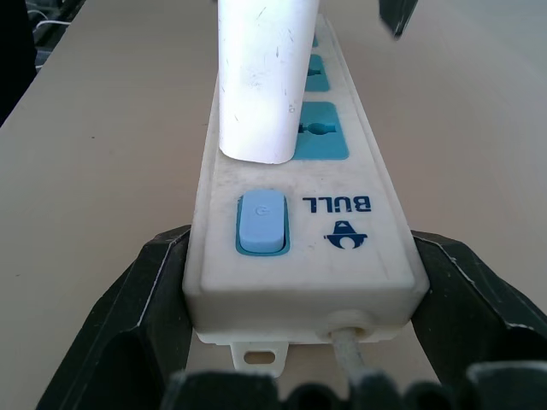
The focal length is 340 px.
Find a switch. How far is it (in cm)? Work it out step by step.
Position in the image: (261, 223)
Edge pixels: (237, 221), (287, 222)
Apparent size = √((287 - 237)² + (222 - 221)²) = 50 px
Physical size ≈ 1.2 cm
Depth = focal length × physical size / apparent size = 340 × 1.2 / 50 = 8.2 cm
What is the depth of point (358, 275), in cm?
7.4
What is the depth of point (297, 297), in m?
0.073
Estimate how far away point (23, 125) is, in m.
0.172
